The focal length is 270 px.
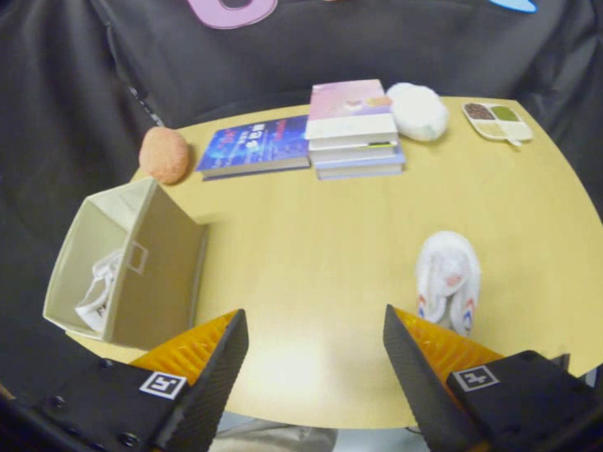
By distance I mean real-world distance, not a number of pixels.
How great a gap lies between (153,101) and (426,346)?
113.1 cm

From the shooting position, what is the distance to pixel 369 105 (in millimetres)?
482

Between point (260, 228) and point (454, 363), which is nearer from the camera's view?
point (454, 363)

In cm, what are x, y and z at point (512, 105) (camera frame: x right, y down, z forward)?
(61.3, -39.8, 53.4)

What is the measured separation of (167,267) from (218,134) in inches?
18.24

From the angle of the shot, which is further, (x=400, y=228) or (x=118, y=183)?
(x=118, y=183)

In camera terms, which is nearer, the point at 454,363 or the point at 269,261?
the point at 454,363

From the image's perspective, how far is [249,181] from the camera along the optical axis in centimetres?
56.0

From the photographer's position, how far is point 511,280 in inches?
12.31

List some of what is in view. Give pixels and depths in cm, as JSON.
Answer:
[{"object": "counter", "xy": [310, 255], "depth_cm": 42.1}, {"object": "open storage box", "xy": [132, 270], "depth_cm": 29.4}]

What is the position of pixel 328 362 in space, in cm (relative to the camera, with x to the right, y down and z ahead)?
(3.4, 21.1, 32.0)

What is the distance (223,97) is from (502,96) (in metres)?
0.954

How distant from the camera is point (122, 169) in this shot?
84.4 cm

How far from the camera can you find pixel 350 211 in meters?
0.453

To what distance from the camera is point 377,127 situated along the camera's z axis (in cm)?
43.3

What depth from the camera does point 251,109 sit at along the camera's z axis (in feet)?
2.884

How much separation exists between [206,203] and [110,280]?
0.274 m

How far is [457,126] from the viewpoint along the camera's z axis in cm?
52.6
